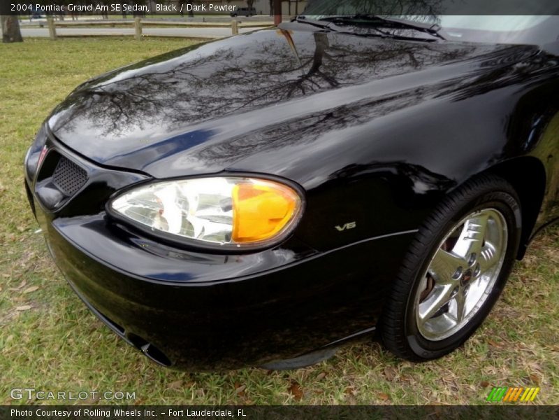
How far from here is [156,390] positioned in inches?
71.8

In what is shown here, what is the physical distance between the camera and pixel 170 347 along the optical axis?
56.8 inches

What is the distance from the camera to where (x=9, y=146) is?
14.3ft

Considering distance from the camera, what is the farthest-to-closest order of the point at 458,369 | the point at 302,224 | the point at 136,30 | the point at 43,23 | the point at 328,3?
the point at 43,23 > the point at 136,30 > the point at 328,3 > the point at 458,369 > the point at 302,224

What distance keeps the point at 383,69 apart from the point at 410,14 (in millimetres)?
675

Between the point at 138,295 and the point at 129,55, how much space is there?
38.2 ft

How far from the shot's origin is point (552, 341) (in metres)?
2.04

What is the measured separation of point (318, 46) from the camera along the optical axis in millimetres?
2166

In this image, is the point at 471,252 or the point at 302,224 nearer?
the point at 302,224

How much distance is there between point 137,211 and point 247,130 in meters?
0.44

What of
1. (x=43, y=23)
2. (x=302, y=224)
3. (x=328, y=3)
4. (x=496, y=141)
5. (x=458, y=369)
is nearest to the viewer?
(x=302, y=224)

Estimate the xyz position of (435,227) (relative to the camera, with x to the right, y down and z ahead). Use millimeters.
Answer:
(533, 58, 1547)

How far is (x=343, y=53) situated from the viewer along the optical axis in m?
2.02

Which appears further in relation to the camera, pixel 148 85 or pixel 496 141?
pixel 148 85

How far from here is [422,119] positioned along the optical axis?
1.51m

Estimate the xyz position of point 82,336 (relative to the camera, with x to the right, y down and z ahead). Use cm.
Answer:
(-91, 58, 209)

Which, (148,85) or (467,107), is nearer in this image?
(467,107)

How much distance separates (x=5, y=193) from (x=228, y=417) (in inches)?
107

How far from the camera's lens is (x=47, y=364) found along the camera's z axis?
1.94m

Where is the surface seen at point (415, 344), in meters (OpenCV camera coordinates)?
(0.54, 0.53, 1.79)

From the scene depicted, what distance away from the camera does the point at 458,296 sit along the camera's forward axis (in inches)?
75.8

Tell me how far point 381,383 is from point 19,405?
1.43m

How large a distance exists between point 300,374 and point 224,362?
0.53 m
